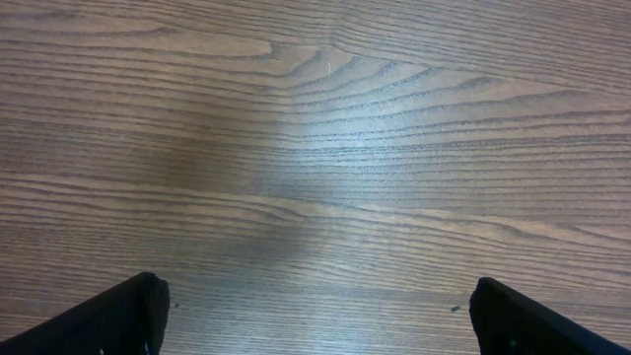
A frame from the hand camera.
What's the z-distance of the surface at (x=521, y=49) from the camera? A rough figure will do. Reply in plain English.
The depth of the surface at (x=521, y=49) is 27 cm.

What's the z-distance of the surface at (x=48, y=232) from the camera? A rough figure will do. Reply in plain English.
The depth of the surface at (x=48, y=232) is 25 cm.

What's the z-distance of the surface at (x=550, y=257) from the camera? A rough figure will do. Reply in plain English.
The depth of the surface at (x=550, y=257) is 29 cm.

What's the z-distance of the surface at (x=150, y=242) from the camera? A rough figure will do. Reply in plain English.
The depth of the surface at (x=150, y=242) is 26 cm.

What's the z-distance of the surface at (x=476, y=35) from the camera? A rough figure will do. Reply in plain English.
The depth of the surface at (x=476, y=35) is 27 cm.

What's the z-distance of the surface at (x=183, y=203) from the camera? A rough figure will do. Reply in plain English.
The depth of the surface at (x=183, y=203) is 26 cm.

